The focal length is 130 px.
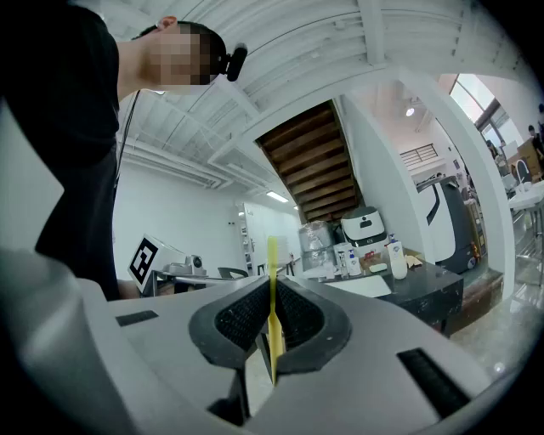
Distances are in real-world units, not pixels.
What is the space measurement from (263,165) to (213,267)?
2.08 m

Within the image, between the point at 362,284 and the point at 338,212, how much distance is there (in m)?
2.38

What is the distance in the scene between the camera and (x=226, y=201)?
2.75 m

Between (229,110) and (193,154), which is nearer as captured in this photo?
(229,110)

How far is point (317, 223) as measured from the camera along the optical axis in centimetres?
195.2

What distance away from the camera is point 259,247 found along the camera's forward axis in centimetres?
308.7

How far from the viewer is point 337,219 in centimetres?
271.0

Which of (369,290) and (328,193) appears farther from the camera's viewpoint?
(328,193)

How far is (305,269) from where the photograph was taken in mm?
1856

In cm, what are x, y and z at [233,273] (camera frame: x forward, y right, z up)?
(185.5, -62.8, -94.8)

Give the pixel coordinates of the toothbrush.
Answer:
(273, 260)

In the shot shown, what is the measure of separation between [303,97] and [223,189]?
2329mm

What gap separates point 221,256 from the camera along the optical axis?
2258mm

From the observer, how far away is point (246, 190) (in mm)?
3381

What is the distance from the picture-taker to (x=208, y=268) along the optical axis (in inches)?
77.69

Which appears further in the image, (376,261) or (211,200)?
(211,200)

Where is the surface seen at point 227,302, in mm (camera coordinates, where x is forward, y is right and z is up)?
(66, -28, -53)

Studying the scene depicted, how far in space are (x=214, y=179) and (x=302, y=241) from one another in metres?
1.94
